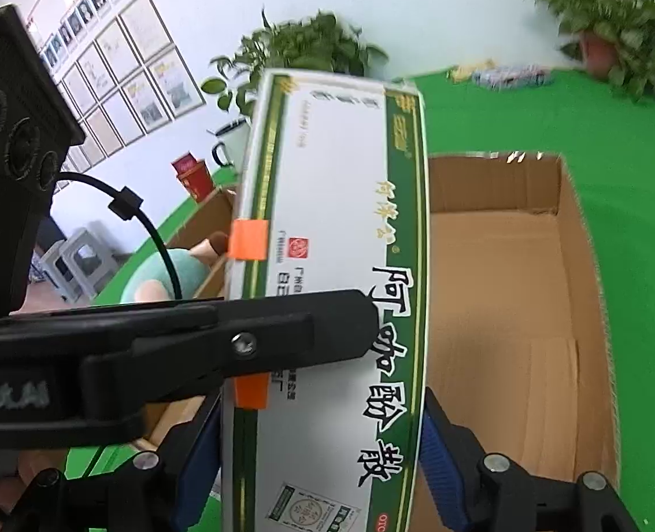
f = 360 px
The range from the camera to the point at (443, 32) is 35.0 inches.
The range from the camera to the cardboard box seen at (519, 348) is 9.4 inches.
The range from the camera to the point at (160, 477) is 2.7 inches.
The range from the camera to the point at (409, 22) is 35.7 inches.
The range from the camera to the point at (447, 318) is 11.3 inches.
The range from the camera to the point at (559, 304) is 9.8 inches.
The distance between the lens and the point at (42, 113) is 3.1 inches.
